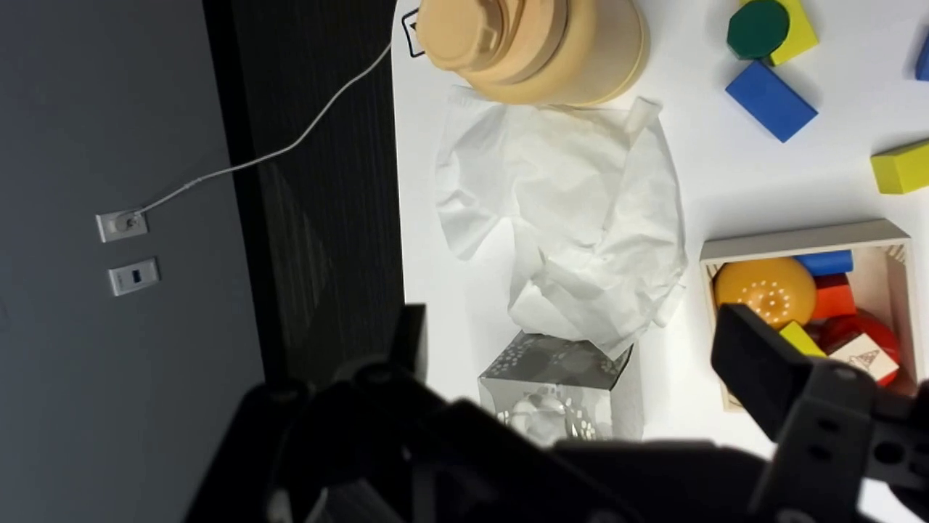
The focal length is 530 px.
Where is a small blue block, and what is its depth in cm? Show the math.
Location: (759, 89)
Edge pixels: (740, 73), (800, 128)
Apparent size = √((800 − 740)² + (128 − 73)²) = 81 px
Real size ≈ 6.1 cm
Depth = focal length × real size ÷ apparent size = 530 × 6.1 ÷ 81 = 39.9 cm
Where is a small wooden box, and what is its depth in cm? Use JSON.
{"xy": [882, 278], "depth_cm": 40.3}
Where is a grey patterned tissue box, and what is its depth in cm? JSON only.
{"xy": [562, 393], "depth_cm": 41.7}
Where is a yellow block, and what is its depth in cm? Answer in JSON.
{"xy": [901, 164], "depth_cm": 37.7}
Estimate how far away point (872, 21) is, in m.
0.379
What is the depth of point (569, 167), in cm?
46.5
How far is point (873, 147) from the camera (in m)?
0.397
